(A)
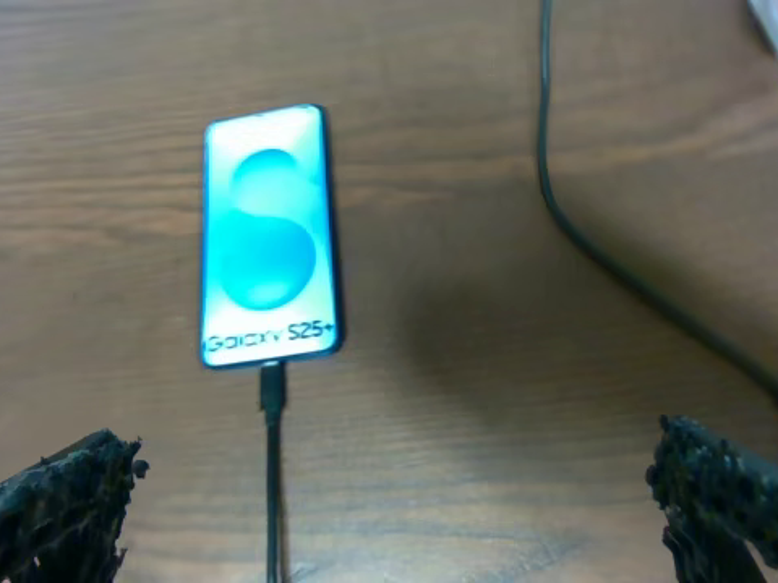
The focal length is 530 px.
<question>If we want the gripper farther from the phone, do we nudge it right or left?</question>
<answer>right</answer>
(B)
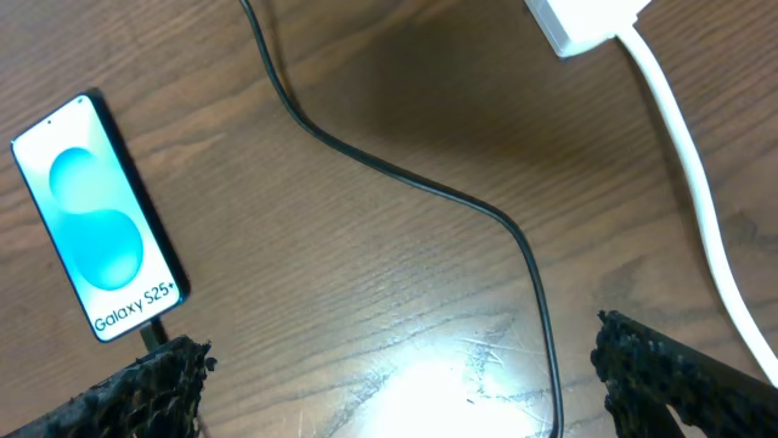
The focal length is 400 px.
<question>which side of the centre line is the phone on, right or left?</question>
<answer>left</answer>
